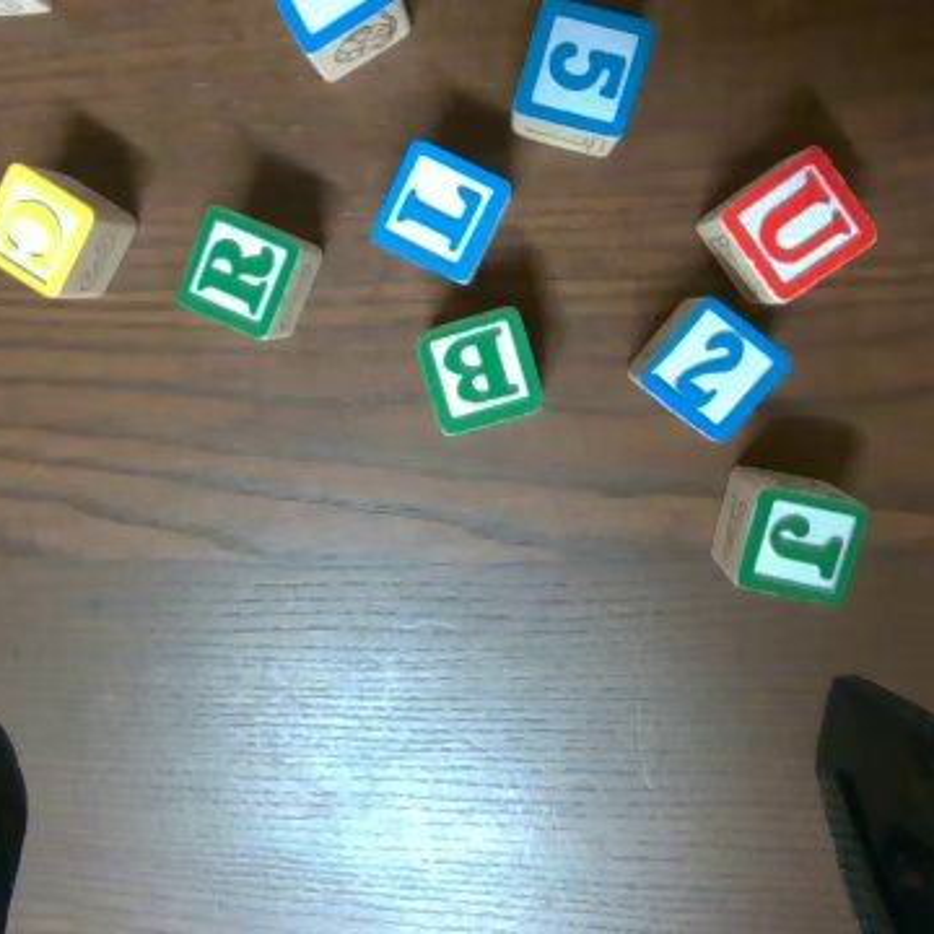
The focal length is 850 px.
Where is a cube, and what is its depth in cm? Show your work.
Location: (790, 232)
Opposite edges: (754, 181), (821, 280)
Span in pixels = √((821 - 754)² + (280 - 181)²) = 120 px
True span ≈ 3.2 cm
Distance = focal length · true span / span in pixels = 850 · 3.2 / 120 = 22.7 cm
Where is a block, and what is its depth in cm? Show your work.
Location: (706, 367)
Opposite edges: (661, 329), (759, 406)
Span in pixels = √((759 - 661)² + (406 - 329)²) = 125 px
True span ≈ 3.4 cm
Distance = focal length · true span / span in pixels = 850 · 3.4 / 125 = 23.1 cm
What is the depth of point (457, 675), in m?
0.29
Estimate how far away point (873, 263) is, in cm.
24.7
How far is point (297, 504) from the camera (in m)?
0.28
